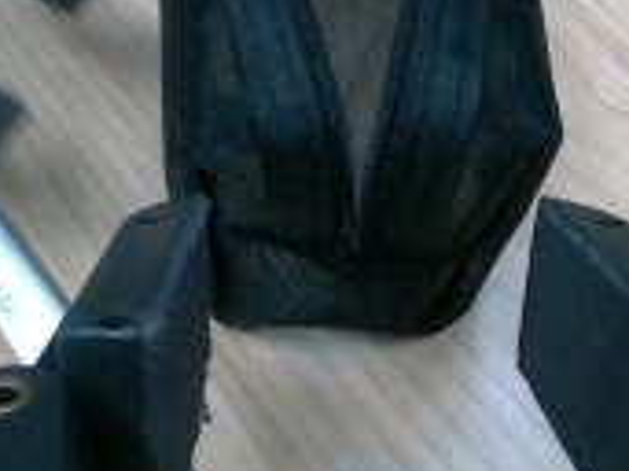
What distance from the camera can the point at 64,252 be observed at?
180 mm

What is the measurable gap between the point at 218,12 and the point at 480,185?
0.05 m

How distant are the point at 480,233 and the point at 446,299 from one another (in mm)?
23

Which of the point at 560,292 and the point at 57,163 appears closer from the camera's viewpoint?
the point at 560,292

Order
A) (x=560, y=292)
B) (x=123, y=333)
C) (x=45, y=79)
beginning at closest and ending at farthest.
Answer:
(x=123, y=333) < (x=560, y=292) < (x=45, y=79)

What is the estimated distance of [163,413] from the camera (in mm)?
75

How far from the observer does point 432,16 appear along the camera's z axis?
12.4 centimetres

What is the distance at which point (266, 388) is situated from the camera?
0.529 feet

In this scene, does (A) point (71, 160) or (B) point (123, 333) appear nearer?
(B) point (123, 333)

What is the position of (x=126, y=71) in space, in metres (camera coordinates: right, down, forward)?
(-0.051, -0.044, 0.214)

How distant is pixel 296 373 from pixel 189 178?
6.2cm

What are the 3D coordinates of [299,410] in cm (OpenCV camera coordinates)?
(-0.3, 3.4, 15.8)

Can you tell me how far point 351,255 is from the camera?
0.13 meters

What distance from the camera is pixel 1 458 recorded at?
0.06 m

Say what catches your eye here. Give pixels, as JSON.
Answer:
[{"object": "black mesh pouch", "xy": [358, 119]}]

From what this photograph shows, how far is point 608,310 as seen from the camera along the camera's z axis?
83mm

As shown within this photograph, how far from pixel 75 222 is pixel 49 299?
2.3 cm

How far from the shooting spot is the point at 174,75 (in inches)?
4.50
